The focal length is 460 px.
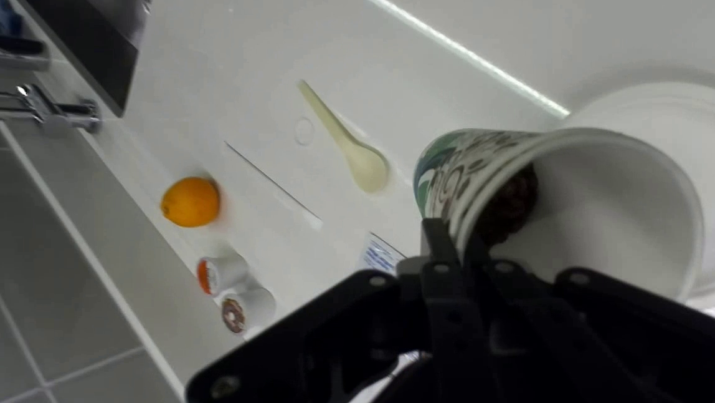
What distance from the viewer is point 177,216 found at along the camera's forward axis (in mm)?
562

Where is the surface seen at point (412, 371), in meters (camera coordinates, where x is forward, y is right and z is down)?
(0.092, 0.011, 0.034)

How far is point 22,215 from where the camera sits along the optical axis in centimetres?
60.9

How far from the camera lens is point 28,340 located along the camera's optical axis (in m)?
0.491

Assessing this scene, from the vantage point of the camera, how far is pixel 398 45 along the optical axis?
0.410 meters

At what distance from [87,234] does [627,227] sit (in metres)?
0.654

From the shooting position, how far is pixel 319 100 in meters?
0.474

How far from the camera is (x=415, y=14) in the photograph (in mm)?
396

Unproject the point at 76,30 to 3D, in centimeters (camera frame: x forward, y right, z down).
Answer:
(83.4, -50.6, -30.9)

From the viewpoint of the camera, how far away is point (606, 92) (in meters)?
0.313

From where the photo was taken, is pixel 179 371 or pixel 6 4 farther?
pixel 6 4

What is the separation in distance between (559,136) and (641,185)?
0.137 feet

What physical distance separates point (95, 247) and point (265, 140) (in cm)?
28.8

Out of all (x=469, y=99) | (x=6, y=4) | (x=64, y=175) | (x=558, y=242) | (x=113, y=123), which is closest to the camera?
(x=558, y=242)

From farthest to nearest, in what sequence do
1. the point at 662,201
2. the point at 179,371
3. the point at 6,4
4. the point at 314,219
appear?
the point at 6,4, the point at 179,371, the point at 314,219, the point at 662,201

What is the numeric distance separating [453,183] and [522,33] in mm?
222

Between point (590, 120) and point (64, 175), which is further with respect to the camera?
point (64, 175)

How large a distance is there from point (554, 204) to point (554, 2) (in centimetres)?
19.2

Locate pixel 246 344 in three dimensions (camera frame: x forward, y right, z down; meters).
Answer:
(0.098, -0.024, 0.030)

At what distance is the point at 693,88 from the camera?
0.927 feet

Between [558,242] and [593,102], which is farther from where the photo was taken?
[593,102]

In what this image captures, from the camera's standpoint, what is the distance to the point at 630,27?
0.301 meters

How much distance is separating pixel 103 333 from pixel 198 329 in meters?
0.108
